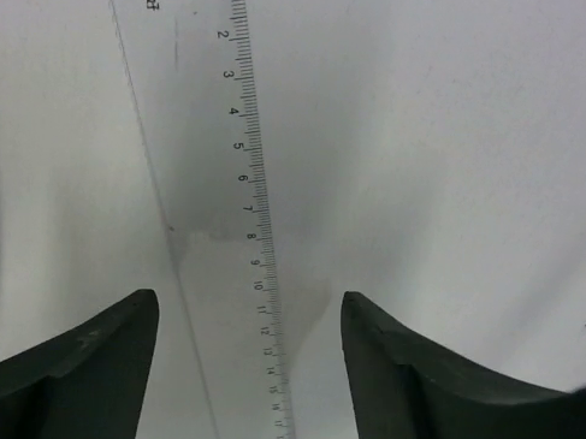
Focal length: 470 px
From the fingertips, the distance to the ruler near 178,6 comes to 0.086 meters.
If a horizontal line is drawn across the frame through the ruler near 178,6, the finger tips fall below it.
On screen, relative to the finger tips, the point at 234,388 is lower.
